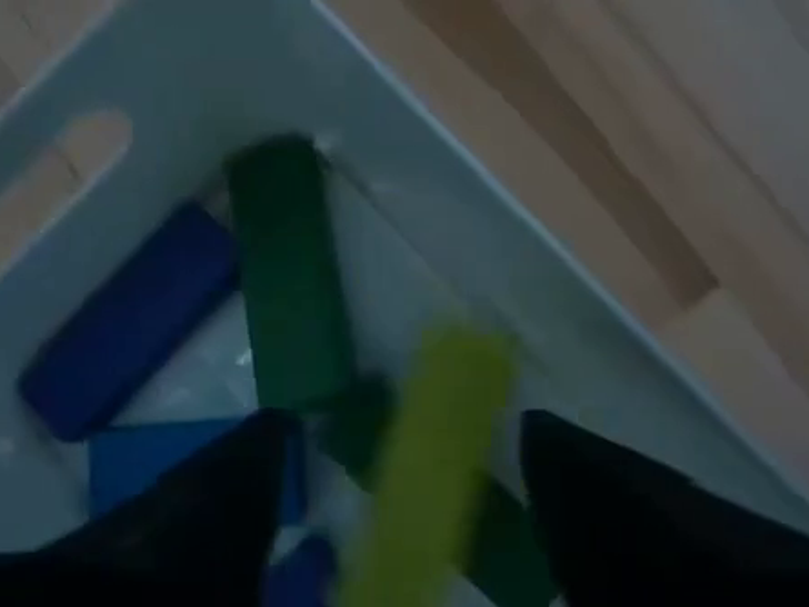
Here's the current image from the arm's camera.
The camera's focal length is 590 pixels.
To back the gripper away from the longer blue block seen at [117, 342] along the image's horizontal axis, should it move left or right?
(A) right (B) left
(A)

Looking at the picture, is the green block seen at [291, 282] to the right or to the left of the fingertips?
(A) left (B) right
(A)

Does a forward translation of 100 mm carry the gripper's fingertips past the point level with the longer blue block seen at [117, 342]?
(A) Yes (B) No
(A)

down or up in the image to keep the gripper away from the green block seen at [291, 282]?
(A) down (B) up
(A)

